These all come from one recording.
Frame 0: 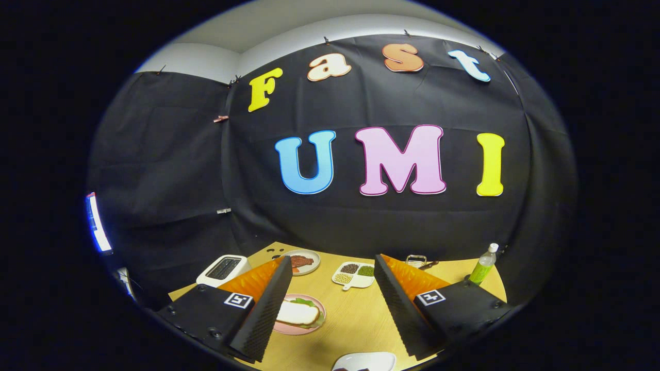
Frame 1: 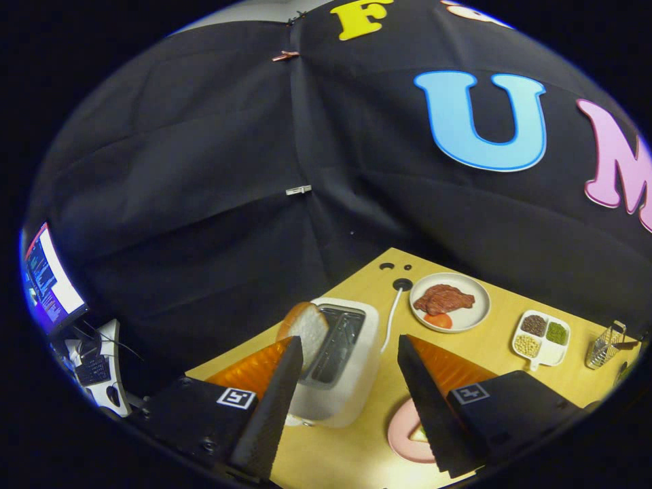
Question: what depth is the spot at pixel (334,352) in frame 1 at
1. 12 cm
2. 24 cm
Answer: 2

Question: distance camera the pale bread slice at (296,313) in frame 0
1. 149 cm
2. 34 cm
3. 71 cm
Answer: 2

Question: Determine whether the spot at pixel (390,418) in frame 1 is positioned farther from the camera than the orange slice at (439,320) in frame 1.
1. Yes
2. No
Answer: 2

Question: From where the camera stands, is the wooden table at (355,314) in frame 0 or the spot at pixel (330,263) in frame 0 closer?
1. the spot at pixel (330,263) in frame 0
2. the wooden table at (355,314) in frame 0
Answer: 2

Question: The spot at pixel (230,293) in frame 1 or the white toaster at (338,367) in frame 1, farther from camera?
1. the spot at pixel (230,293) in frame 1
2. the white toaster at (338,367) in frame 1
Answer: 1

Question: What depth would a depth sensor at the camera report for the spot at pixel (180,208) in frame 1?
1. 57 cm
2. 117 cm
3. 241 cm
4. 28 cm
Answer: 1

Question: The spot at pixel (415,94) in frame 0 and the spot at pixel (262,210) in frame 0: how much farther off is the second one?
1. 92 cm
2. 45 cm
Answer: 2

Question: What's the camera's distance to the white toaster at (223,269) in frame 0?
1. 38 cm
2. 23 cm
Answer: 1

